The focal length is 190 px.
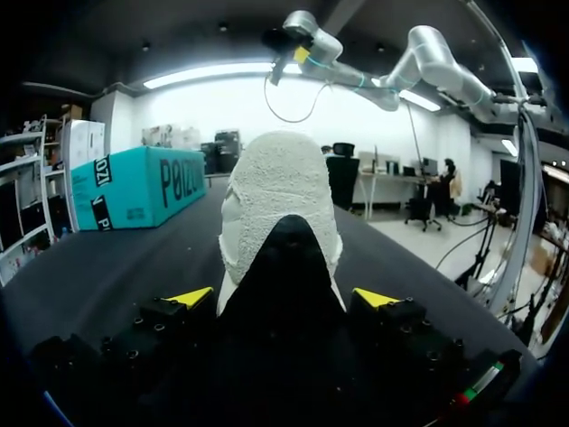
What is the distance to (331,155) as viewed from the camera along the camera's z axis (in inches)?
78.36

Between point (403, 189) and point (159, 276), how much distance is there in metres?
4.266

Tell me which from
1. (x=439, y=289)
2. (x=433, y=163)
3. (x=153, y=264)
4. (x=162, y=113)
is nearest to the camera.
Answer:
(x=439, y=289)

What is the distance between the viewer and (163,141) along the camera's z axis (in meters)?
2.732

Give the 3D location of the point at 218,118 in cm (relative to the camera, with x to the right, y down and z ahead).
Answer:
(-110.7, -159.4, 277.9)

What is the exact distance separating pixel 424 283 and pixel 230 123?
3273 mm

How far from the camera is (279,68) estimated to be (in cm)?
37.7

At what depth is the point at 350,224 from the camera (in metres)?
0.338

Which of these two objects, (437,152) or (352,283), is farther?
(437,152)

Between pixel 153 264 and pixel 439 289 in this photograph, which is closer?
pixel 439 289

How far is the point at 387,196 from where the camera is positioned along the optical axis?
3.450 meters

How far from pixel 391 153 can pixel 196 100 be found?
3.825 metres

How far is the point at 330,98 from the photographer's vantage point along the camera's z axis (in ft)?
9.592

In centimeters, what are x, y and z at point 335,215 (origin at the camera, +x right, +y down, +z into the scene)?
(10.9, 0.4, 39.6)

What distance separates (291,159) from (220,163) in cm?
279.3

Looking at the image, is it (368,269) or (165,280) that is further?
(368,269)

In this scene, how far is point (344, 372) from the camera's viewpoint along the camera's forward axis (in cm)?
7.2

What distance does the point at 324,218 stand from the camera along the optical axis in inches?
3.59

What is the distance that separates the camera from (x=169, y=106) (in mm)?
2590

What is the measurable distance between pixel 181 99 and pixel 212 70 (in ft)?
2.650

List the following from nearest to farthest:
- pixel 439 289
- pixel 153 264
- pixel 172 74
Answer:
pixel 439 289, pixel 153 264, pixel 172 74

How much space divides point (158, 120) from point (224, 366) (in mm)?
3856

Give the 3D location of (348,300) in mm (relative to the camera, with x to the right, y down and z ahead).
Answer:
(52, 70, 138)
